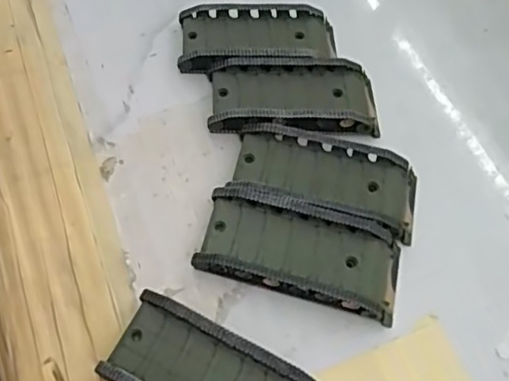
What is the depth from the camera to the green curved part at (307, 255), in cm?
28.2
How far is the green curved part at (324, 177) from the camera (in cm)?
30.3
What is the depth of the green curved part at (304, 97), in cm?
33.0
